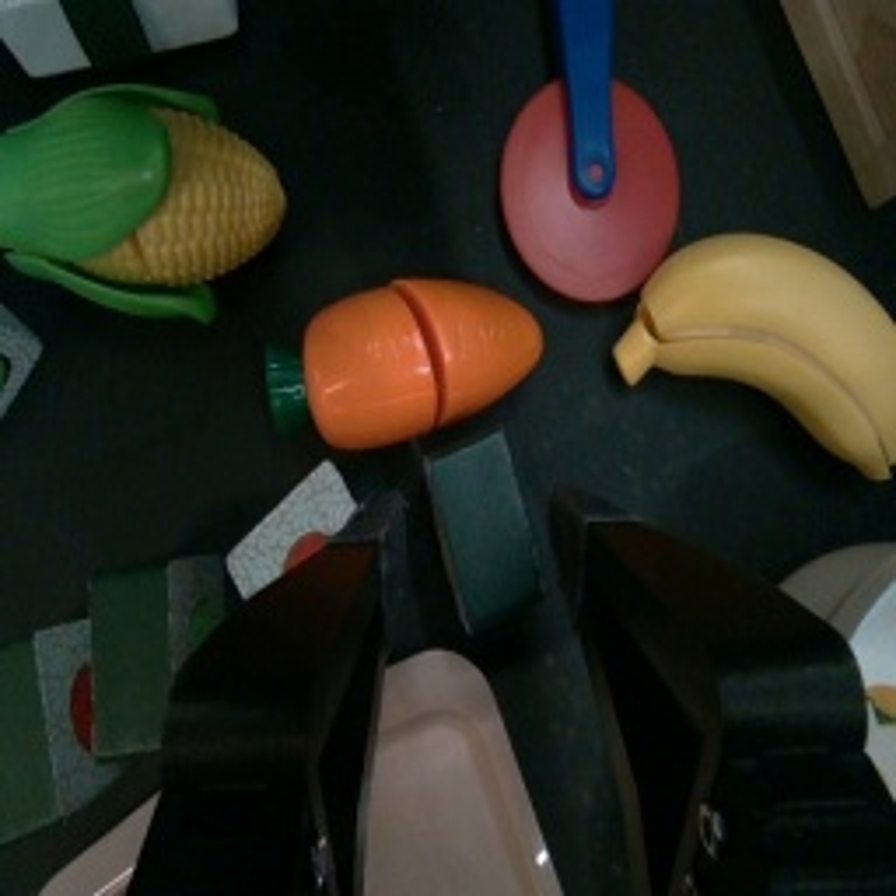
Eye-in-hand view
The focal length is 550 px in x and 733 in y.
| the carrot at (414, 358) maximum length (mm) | 68 |
